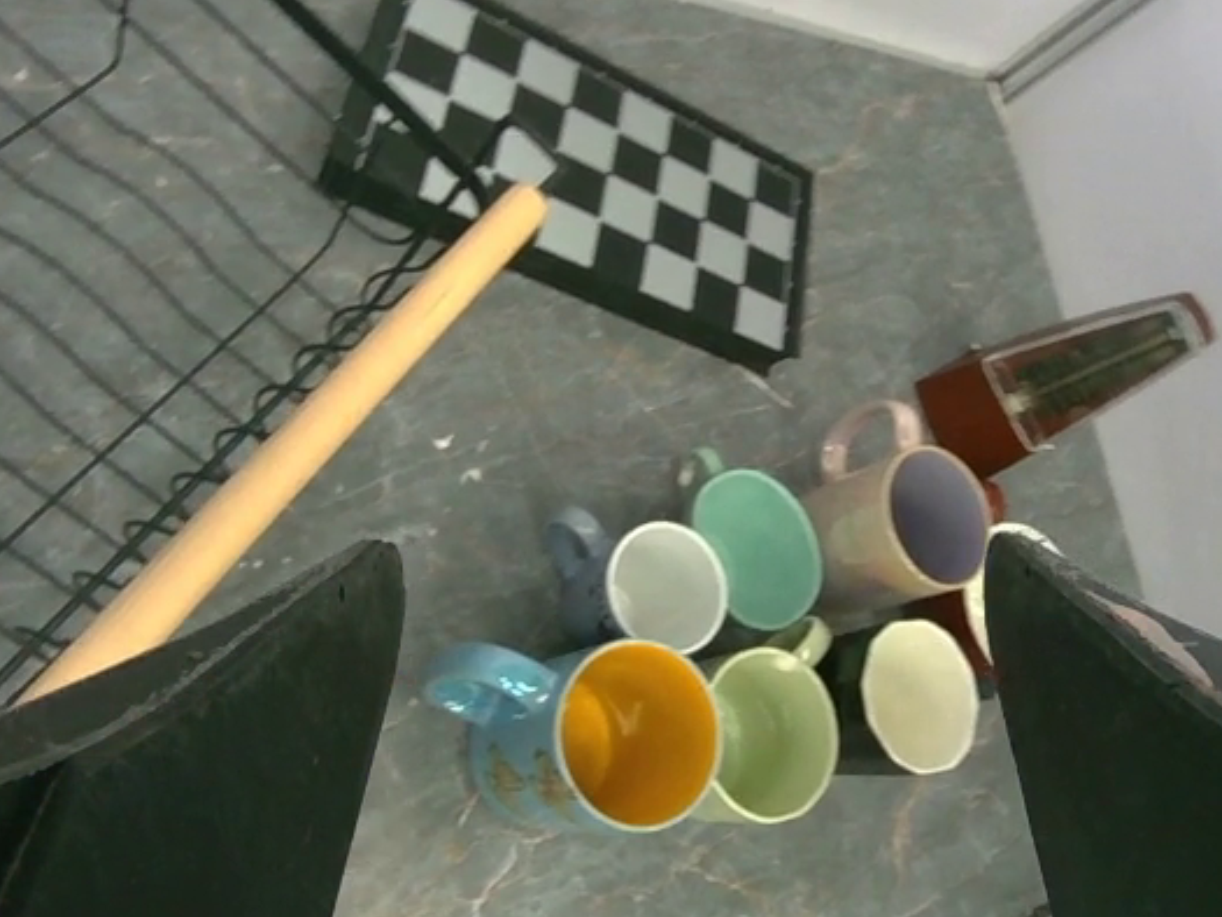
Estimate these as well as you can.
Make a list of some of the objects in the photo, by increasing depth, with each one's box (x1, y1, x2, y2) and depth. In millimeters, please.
- yellow object: [19, 186, 547, 701], 294 mm
- yellow object: [559, 642, 719, 826], 512 mm
- blue mug: [424, 640, 722, 833], 524 mm
- blue mug: [545, 507, 729, 654], 532 mm
- black mug: [770, 617, 980, 775], 551 mm
- light green mug: [691, 624, 840, 826], 565 mm
- light green mug: [677, 447, 824, 633], 620 mm
- beige mug: [803, 400, 992, 610], 630 mm

